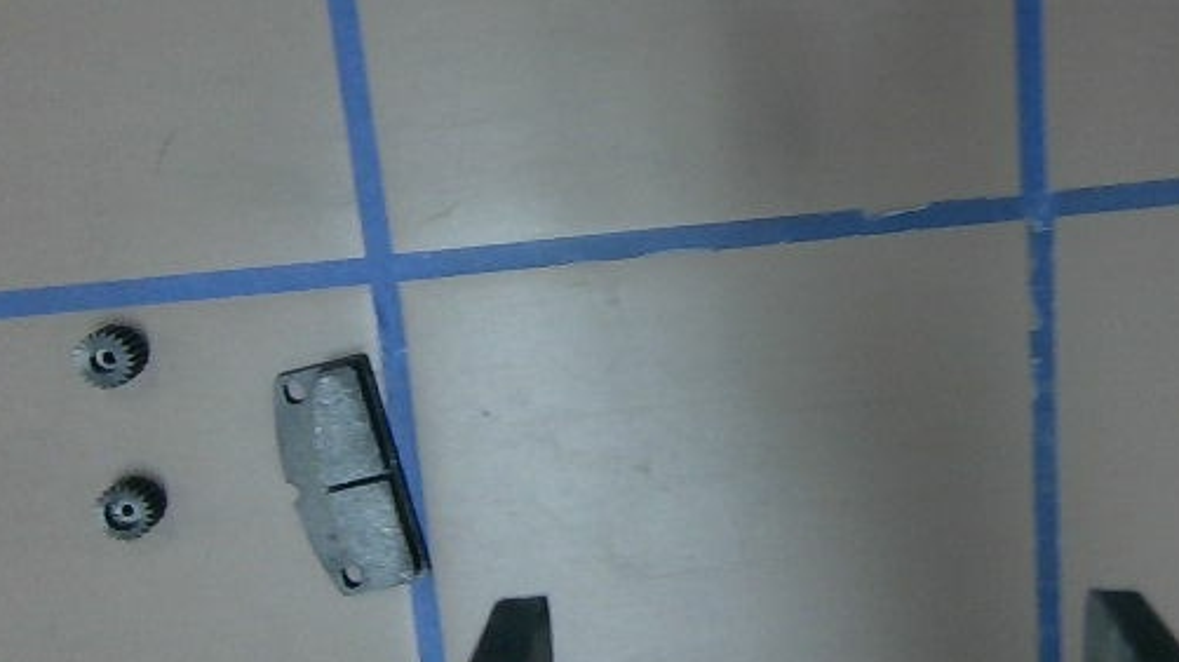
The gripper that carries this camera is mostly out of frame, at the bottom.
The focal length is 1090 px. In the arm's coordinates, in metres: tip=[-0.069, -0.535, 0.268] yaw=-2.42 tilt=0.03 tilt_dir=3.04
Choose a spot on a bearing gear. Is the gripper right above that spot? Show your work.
Bearing gear: at (109, 355)
Where the gripper would land: (745, 297)
Error right in the picture ≈ -0.250 m
Error up in the picture ≈ -0.020 m
Picture right, in the arm's axes = (cos(yaw), sin(yaw)) = (cos(-2.42), sin(-2.42)) = (-0.751, -0.661)
Picture up, in the arm's axes = (-sin(yaw), cos(yaw)) = (0.661, -0.751)
Move = error right · picture right + error up · picture up = -0.250 · (-0.751, -0.661) + (-0.020) · (0.661, -0.751) = (0.175, 0.180) m
Goal = tip + move = (-0.069, -0.535) + (0.175, 0.180) = (0.106, -0.355) m
Distance to move = √(0.175² + 0.180²) = 0.251 m
Lined up (within 0.02 m)? 0.251 ≥ 0.02, so no
